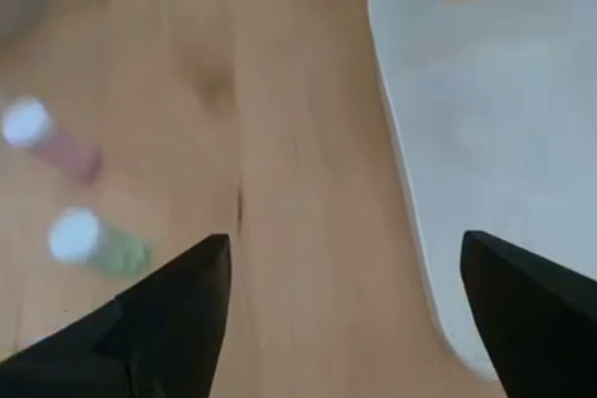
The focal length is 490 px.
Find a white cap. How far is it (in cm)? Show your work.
Position in the image: (26, 120)
Opposite edges: (3, 134), (47, 112)
Apparent size = √((47 − 3)² + (134 − 112)²) = 49 px
Actual size ≈ 2.7 cm
Distance = focal length × actual size ÷ apparent size = 490 × 2.7 ÷ 49 = 27.0 cm
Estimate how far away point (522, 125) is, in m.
0.288
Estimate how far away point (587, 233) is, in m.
0.261
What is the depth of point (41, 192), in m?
0.315
